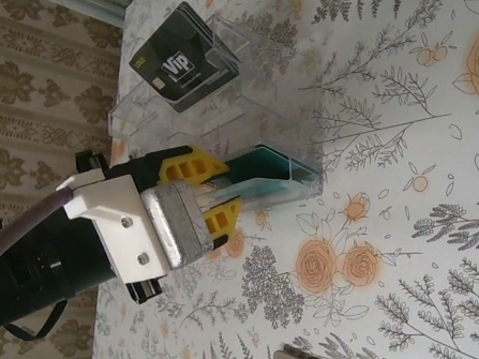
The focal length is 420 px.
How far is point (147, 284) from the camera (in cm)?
26.0
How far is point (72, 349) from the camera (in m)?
0.749
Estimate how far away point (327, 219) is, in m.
0.303
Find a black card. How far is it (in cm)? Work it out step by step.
Location: (176, 69)
Opposite edges: (155, 31), (214, 90)
Span in pixels = sqrt((214 - 155)^2 + (90 - 31)^2) = 83 px
Physical span ≈ 5.6 cm
Depth = focal length * physical span / span in pixels = 420 * 5.6 / 83 = 28.3 cm
